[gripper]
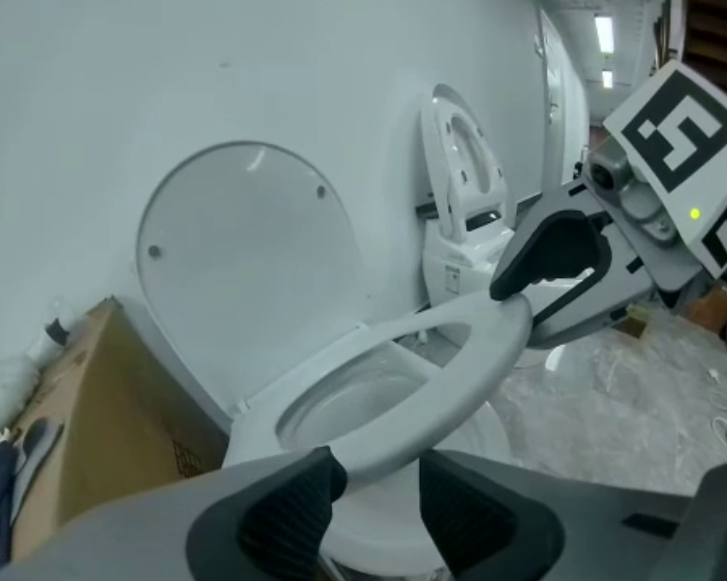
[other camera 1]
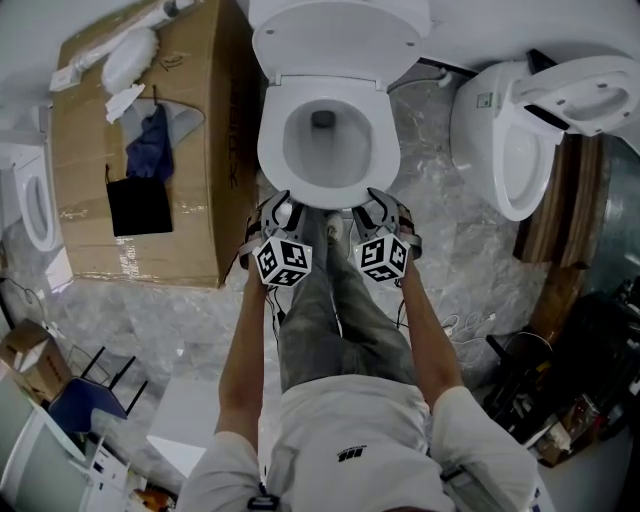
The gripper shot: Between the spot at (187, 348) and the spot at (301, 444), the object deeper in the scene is the spot at (301, 444).
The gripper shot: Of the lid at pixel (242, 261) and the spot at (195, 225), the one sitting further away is the lid at pixel (242, 261).
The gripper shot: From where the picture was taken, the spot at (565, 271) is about 181 millimetres away.
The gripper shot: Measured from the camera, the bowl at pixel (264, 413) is 370 millimetres away.
